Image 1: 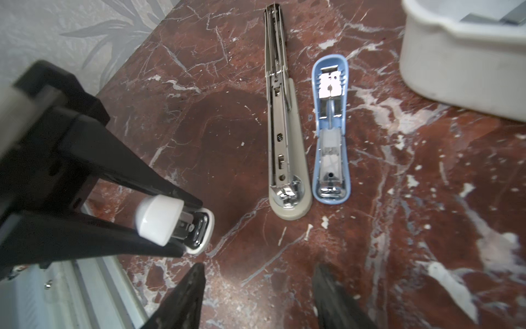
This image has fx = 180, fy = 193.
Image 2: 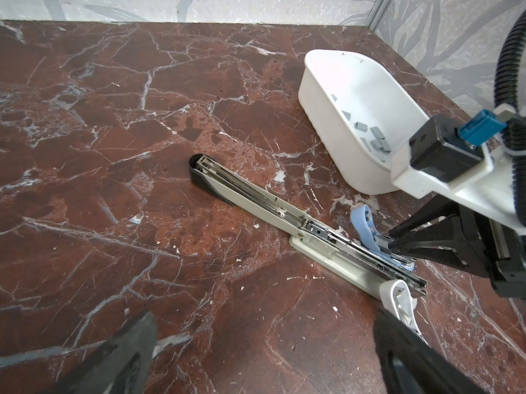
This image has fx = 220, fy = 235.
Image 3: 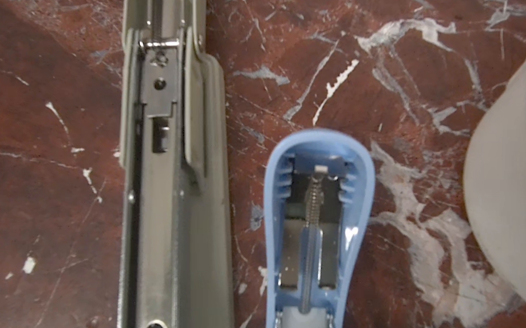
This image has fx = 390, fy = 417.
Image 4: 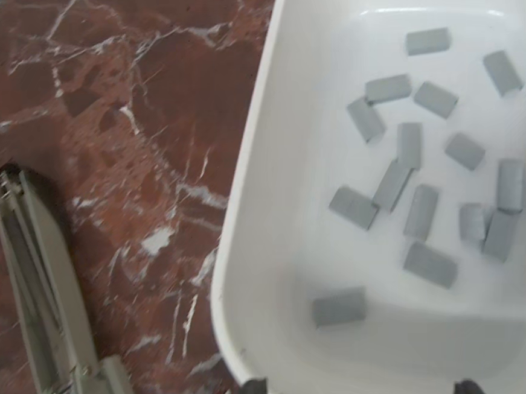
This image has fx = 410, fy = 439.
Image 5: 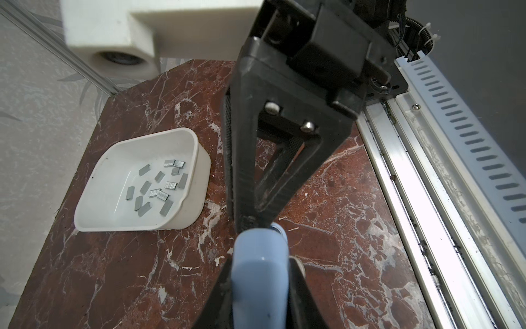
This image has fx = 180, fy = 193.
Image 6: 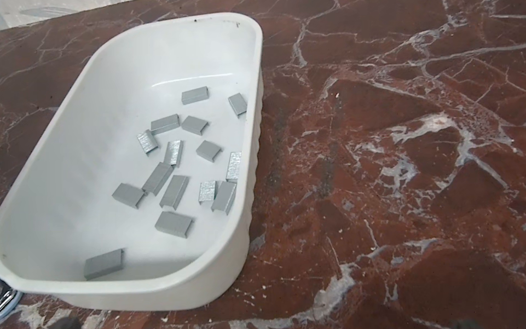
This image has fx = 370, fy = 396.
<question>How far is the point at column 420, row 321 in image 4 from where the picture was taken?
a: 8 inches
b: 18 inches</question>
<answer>a</answer>
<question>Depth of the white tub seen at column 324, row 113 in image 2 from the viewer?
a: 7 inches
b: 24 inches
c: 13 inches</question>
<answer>c</answer>
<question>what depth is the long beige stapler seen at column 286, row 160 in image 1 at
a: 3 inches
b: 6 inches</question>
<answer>b</answer>
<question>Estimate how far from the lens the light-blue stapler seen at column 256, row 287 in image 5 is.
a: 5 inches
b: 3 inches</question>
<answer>b</answer>
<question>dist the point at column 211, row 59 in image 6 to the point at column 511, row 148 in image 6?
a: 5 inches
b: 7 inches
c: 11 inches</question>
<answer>c</answer>
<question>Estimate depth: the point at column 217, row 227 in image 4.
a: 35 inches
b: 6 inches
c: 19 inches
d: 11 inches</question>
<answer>d</answer>
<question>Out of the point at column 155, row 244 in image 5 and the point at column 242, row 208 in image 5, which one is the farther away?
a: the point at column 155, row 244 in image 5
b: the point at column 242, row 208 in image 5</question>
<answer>a</answer>
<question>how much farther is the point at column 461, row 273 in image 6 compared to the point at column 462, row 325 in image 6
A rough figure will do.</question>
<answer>6 inches</answer>
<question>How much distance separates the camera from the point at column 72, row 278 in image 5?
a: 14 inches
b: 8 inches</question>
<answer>a</answer>
